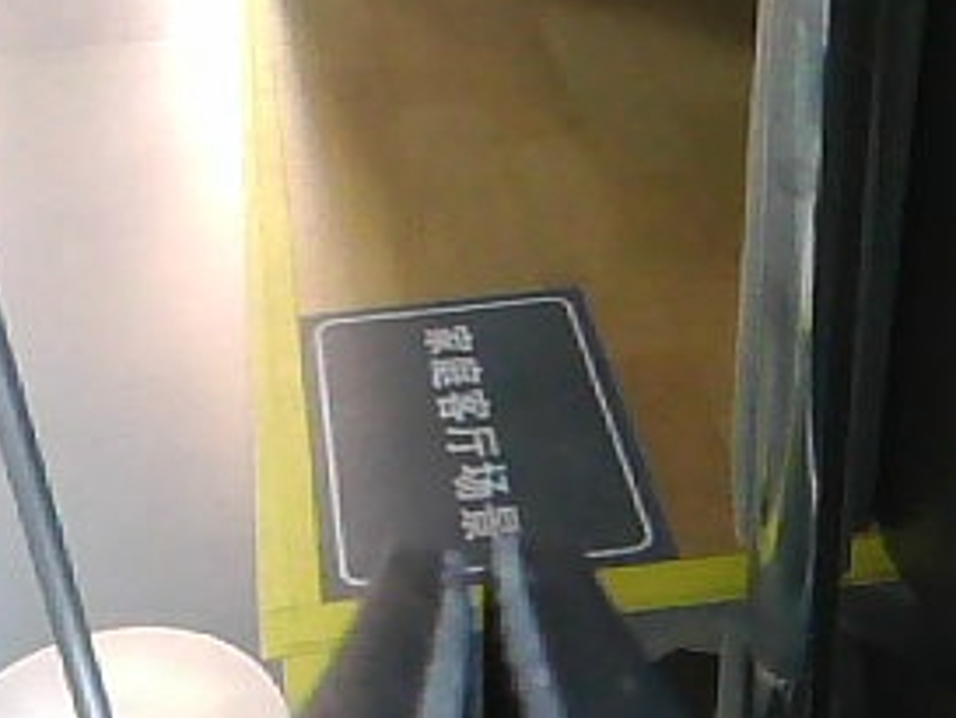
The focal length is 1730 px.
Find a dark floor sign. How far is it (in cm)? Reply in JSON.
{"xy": [467, 418], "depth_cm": 170.1}
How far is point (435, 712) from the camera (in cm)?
9.2
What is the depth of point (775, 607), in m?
1.150
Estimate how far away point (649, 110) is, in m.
2.262
